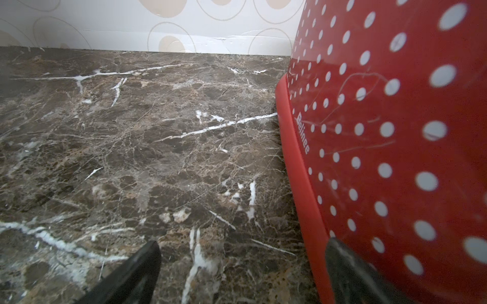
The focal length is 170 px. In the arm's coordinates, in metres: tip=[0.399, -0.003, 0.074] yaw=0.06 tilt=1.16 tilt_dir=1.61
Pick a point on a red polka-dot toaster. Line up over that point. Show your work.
Red polka-dot toaster: at (381, 90)
Where the gripper would land: (239, 266)
Error right in the image ≈ 0.060 m
Error up in the image ≈ 0.049 m
Image right, in the arm's axes = (cos(yaw), sin(yaw)) = (cos(0.06), sin(0.06)) = (0.998, 0.060)
Image up, in the arm's axes = (-sin(yaw), cos(yaw)) = (-0.060, 0.998)
Move = error right · image right + error up · image up = 0.060 · (0.998, 0.060) + 0.049 · (-0.060, 0.998) = (0.057, 0.053) m
New position = tip + move = (0.399, -0.003) + (0.057, 0.053) = (0.456, 0.050) m
Length of the move = √(0.057² + 0.053²) = 0.078 m
Already lined up (within 0.02 m)? 0.078 ≥ 0.02, so no
